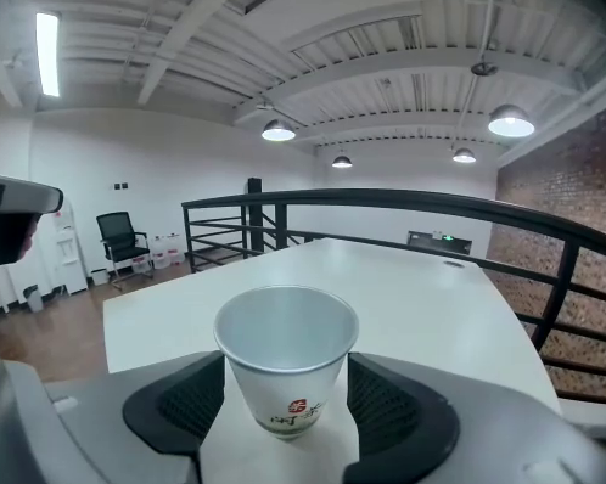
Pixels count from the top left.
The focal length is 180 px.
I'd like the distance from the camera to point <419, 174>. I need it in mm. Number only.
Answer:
4623
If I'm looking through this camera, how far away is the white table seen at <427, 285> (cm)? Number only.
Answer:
34.3
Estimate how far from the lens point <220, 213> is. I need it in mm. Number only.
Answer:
3499
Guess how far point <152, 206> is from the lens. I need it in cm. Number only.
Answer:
252.7
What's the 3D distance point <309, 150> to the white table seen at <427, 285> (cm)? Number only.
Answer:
627.3
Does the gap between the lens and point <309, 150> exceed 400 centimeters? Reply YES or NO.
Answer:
YES
